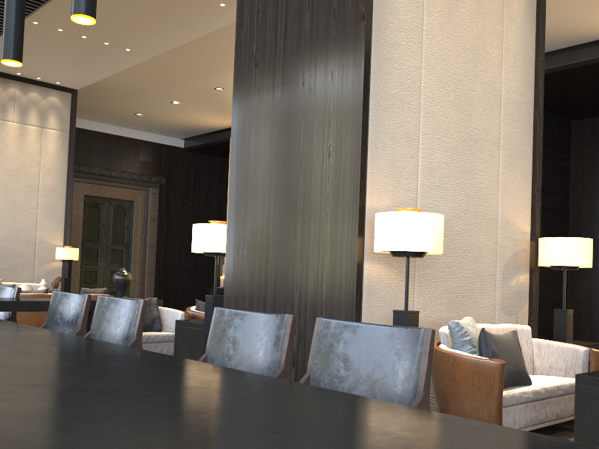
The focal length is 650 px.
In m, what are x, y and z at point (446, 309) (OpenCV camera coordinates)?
(0.97, 0.57, 4.30)

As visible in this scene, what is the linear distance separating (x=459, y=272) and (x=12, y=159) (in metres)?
9.08

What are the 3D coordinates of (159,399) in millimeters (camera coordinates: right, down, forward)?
(-273, 343, 1267)

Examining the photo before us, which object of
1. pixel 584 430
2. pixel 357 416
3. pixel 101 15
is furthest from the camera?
pixel 101 15

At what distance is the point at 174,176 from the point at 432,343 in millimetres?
15458

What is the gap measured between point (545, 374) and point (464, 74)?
84.2 inches

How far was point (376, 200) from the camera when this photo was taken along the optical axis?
3860 mm

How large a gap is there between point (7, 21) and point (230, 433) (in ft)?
5.28

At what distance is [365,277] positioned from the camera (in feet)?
12.4

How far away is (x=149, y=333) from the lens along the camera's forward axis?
21.0ft

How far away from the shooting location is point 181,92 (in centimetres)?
1261

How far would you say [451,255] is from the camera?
172 inches

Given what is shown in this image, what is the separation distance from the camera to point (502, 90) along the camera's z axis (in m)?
4.86

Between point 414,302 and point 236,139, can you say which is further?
point 236,139

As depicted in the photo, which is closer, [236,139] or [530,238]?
[236,139]

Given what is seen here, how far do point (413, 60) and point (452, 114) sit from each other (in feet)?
1.66

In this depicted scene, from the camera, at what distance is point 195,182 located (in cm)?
1716

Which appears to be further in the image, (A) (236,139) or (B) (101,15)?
(B) (101,15)

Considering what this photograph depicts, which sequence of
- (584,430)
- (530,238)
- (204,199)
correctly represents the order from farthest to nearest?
1. (204,199)
2. (530,238)
3. (584,430)

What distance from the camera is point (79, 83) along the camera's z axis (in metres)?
11.6

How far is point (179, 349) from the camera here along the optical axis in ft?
19.5

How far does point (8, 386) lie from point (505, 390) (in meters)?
3.03

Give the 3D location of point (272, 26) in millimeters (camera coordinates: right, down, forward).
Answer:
(-182, -1326, 4448)
